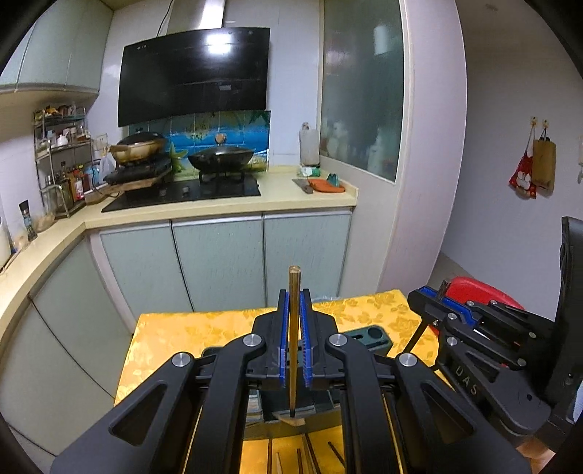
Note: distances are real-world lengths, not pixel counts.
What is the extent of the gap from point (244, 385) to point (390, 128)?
784mm

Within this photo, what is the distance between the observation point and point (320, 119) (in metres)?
1.202

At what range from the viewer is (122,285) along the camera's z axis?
828 millimetres

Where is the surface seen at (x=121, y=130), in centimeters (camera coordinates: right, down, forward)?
(-101.7, -67.2, 93.5)

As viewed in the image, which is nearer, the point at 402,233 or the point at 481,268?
the point at 402,233

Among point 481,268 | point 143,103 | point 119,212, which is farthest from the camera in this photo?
point 481,268

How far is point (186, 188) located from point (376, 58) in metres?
0.928

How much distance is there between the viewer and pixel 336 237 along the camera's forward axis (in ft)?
3.210

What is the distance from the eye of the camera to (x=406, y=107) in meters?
0.517

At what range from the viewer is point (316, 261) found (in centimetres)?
101.5

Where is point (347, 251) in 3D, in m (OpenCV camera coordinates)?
(0.264, 0.042, 1.026)

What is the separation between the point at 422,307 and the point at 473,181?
2.025 meters

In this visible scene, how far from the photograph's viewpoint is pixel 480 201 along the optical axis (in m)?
1.371

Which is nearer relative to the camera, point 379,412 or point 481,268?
point 379,412

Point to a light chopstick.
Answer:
[293,328]

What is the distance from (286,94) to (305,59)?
0.910 ft

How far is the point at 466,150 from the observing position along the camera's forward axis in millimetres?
1401

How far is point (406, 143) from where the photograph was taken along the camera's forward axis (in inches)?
21.97
